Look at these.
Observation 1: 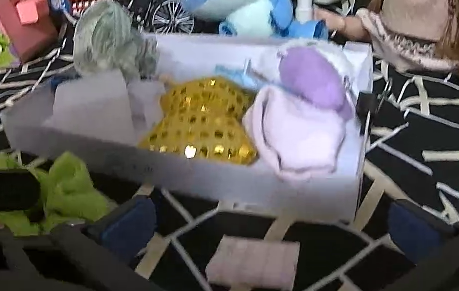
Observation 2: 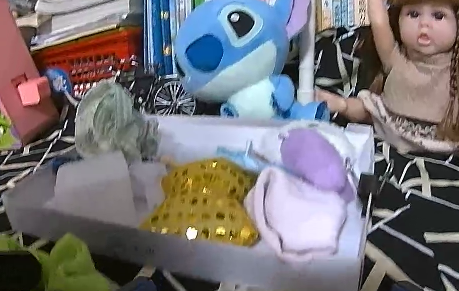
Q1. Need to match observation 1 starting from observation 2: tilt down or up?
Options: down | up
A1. down

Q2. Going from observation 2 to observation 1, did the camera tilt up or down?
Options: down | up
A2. down

